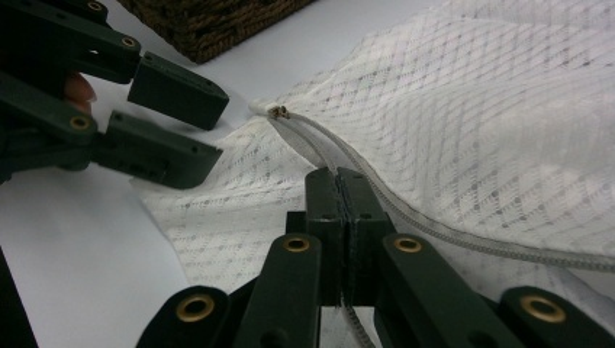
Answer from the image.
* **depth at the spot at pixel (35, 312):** 11.8 centimetres.
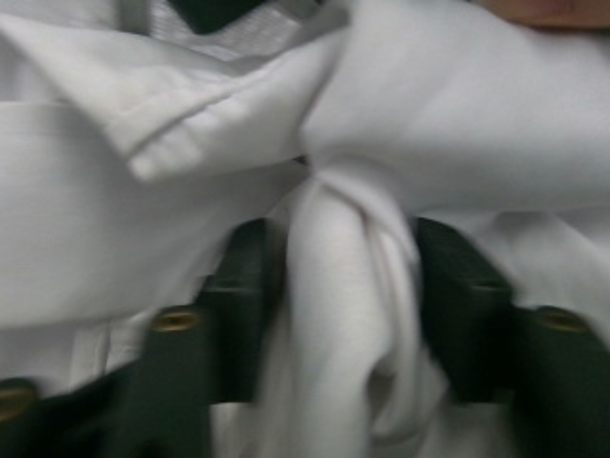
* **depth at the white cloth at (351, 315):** 8.3 centimetres.
